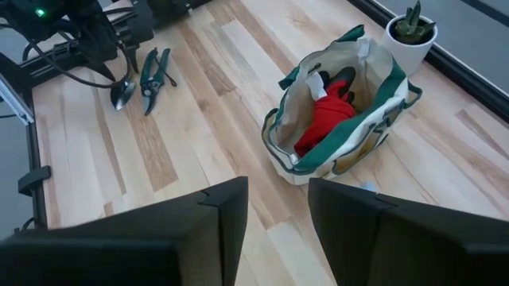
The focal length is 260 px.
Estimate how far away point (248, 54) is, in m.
0.540
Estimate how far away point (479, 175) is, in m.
0.366
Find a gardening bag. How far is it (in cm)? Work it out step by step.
Position in the image: (387, 94)
Endpoints: (296, 67), (367, 153)
Apparent size = √((367 - 296)² + (153 - 67)²) = 112 px
True size ≈ 14.1 cm
Depth = focal length × true size / apparent size = 260 × 14.1 / 112 = 32.7 cm
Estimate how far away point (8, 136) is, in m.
0.538
